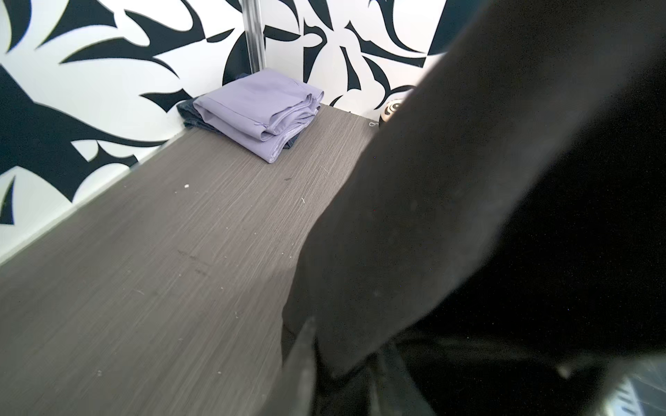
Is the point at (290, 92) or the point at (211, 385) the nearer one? The point at (211, 385)
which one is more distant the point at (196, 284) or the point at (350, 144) The point at (350, 144)
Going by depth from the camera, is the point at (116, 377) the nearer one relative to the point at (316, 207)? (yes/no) Yes
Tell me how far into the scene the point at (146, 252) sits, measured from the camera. About 34.1 centimetres
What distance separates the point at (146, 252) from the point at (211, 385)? About 20.2 centimetres
